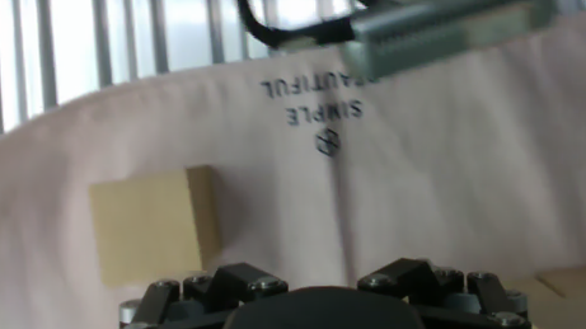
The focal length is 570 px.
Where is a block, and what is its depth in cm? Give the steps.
Position in the image: (155, 222)
Opposite edges: (96, 235), (217, 218)
Size in pixels = sqrt((217 - 96)**2 + (235 - 218)**2) = 122 px
Real size ~ 7.5 cm
Depth = focal length * real size / size in pixels = 570 * 7.5 / 122 = 35.0 cm
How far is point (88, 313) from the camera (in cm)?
39.4
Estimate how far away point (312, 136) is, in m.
0.395
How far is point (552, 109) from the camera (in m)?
0.395
